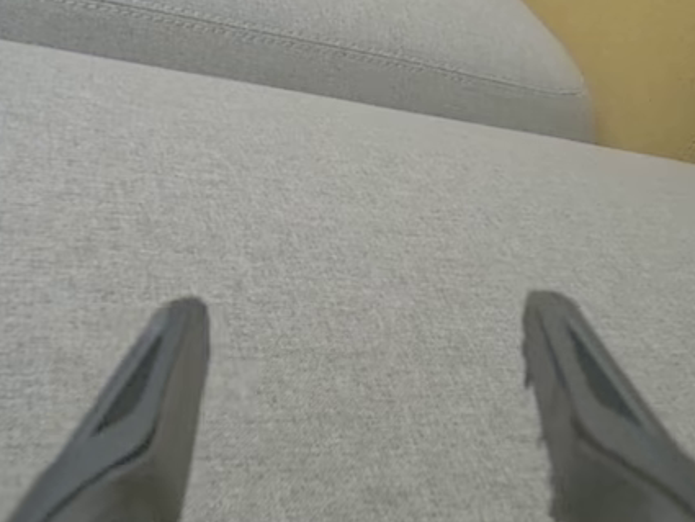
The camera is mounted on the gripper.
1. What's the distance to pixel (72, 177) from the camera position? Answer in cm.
The estimated depth of pixel (72, 177) from the camera is 24.9 cm.
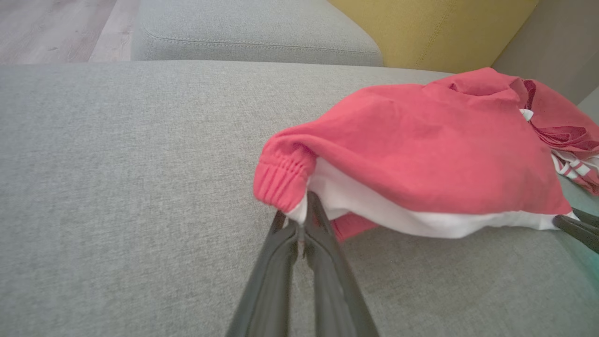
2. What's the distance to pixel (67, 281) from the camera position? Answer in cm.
The estimated depth of pixel (67, 281) from the camera is 9.9 cm.
